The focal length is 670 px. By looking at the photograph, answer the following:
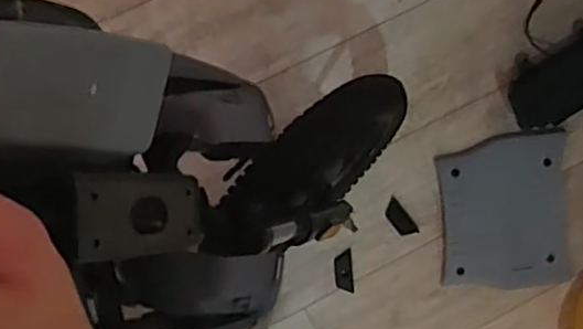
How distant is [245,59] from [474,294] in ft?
2.054

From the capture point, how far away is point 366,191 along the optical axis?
121.0cm

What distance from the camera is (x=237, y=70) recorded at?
3.743 feet

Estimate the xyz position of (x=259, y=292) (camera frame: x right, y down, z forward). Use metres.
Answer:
(-0.030, 0.122, 0.652)

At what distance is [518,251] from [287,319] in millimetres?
458

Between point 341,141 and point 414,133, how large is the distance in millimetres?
280

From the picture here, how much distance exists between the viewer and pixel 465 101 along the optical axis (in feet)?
3.872

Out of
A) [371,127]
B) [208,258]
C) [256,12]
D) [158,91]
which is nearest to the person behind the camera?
[158,91]

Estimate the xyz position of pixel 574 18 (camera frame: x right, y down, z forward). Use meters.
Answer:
(0.492, -0.254, 1.129)

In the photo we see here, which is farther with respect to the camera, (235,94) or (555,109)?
(555,109)

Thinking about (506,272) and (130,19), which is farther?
(506,272)

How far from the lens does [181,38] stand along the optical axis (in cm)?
112.0

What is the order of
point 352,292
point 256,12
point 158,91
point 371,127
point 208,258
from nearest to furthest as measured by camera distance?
point 158,91
point 208,258
point 371,127
point 256,12
point 352,292

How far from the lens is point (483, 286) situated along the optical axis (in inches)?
50.40

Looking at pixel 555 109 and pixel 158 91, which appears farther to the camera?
pixel 555 109

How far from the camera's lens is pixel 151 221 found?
0.389m

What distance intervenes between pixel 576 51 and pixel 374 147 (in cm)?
40.7

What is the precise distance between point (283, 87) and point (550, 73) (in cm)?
46.7

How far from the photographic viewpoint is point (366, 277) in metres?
1.245

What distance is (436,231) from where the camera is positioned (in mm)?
1235

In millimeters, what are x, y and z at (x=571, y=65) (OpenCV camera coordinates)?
(490, -172, 1140)

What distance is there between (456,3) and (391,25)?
12.1cm

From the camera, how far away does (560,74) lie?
3.746ft
